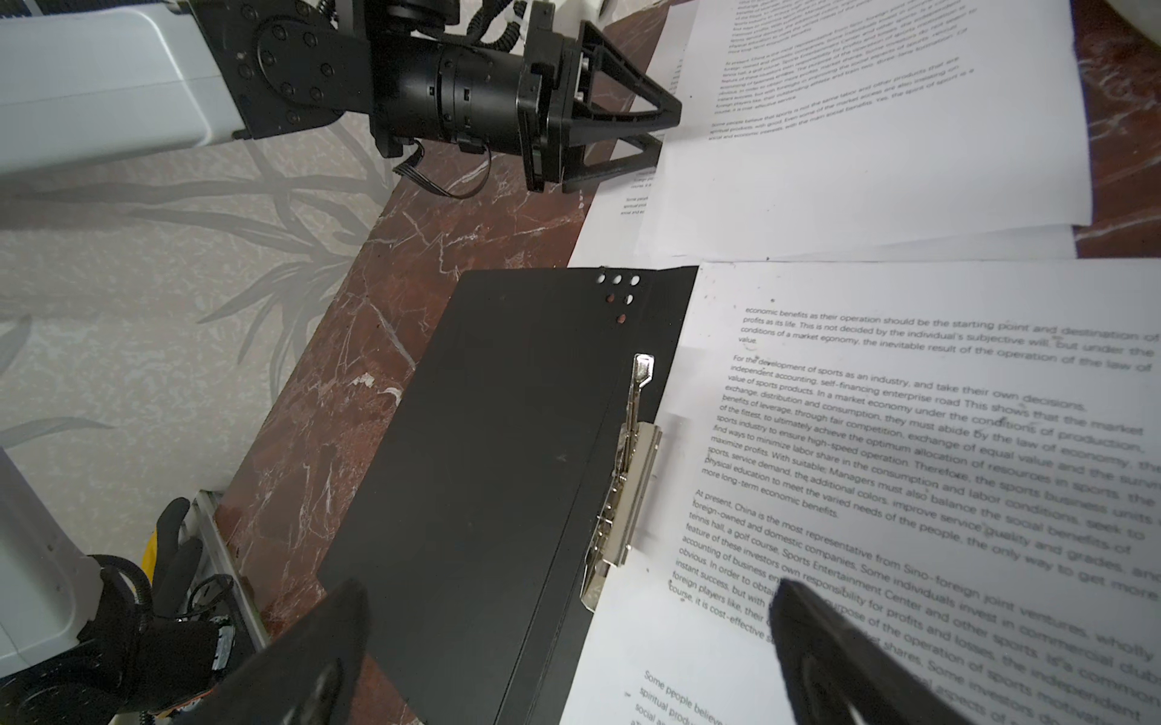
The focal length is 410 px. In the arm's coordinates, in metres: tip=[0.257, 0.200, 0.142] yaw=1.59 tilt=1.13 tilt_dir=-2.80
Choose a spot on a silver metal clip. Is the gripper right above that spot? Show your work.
Silver metal clip: pixel (638, 439)
Where the gripper would land: (719, 619)
Gap right in the image ≈ -0.019 m
Gap up in the image ≈ 0.078 m
Image right, in the arm's axes = (cos(yaw), sin(yaw)) = (cos(1.59), sin(1.59)) = (-0.019, 1.000)
Image up, in the arm's axes = (-sin(yaw), cos(yaw)) = (-1.000, -0.019)
Move = gap right × image right + gap up × image up = -0.019 × (-0.019, 1.000) + 0.078 × (-1.000, -0.019) = (-0.078, -0.020) m
Target = tip + move = (0.257, 0.200) + (-0.078, -0.020) = (0.179, 0.180) m
Length of the move = √((-0.078)² + (-0.020)²) = 0.081 m
Lined up (within 0.02 m)? 0.081 ≥ 0.02, so no
